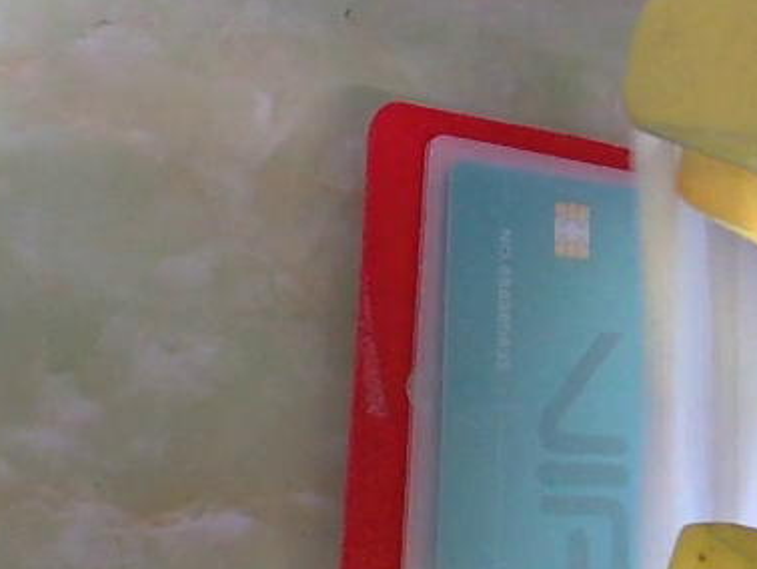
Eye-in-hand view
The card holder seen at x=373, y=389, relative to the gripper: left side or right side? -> Right
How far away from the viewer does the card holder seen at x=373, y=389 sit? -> 150 mm
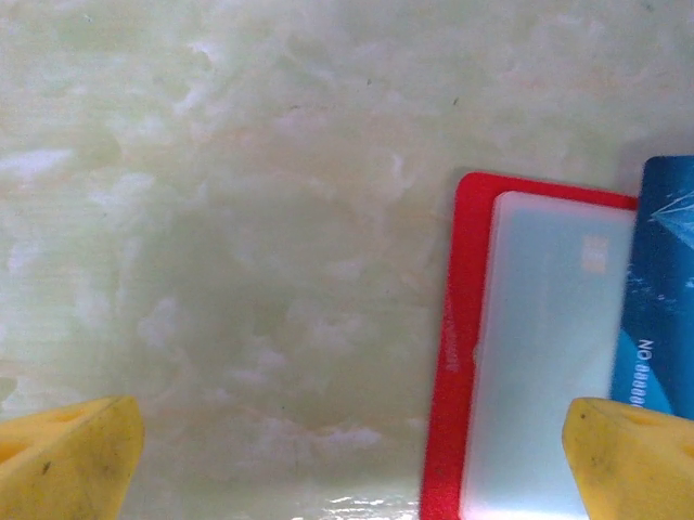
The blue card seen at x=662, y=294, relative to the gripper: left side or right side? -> Right
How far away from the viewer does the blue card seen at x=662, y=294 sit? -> 121 mm
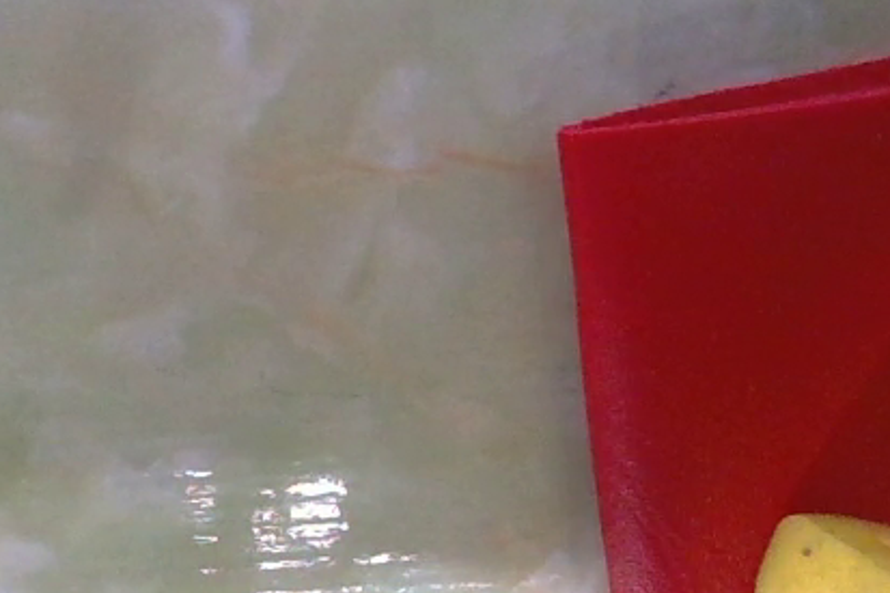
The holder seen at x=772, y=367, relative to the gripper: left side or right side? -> Right
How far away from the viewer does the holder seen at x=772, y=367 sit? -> 85 mm
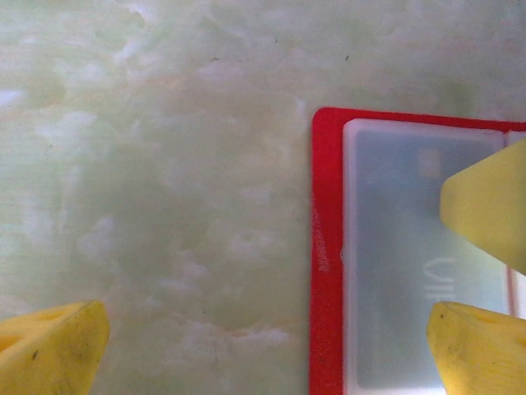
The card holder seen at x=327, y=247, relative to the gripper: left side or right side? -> Right
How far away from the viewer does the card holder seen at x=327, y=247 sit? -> 113 mm
